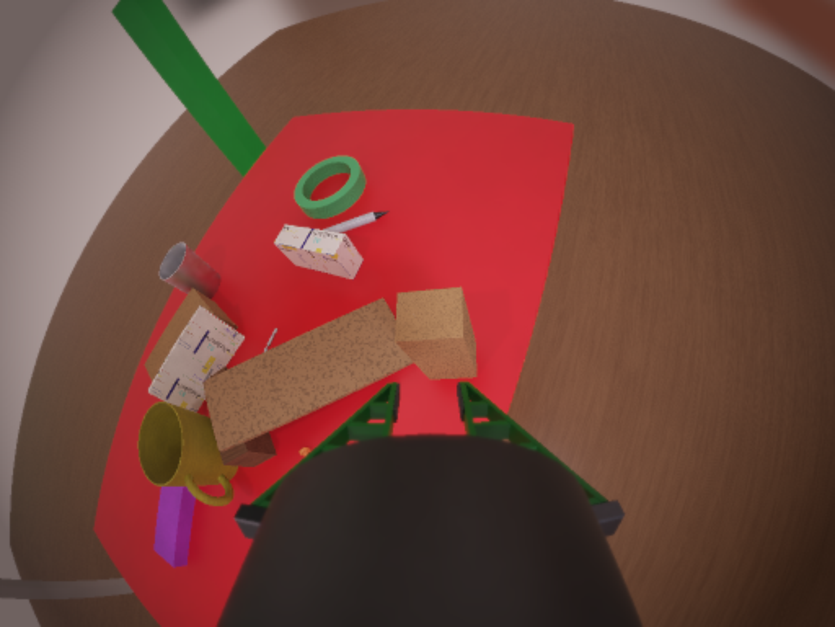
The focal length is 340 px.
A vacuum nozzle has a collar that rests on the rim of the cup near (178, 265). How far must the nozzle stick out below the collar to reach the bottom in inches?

3.0

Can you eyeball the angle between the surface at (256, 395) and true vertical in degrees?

75

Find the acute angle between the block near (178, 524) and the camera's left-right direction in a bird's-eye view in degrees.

78

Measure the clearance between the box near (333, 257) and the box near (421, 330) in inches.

4.8

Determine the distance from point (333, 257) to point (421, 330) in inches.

6.7

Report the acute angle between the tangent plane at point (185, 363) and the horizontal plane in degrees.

68

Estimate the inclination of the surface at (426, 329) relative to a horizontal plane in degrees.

1

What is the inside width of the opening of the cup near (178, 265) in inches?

2.3

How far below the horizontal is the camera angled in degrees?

62

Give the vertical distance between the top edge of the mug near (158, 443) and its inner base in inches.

3.5

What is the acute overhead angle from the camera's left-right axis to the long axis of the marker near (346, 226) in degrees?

11

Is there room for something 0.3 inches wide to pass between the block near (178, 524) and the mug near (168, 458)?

yes

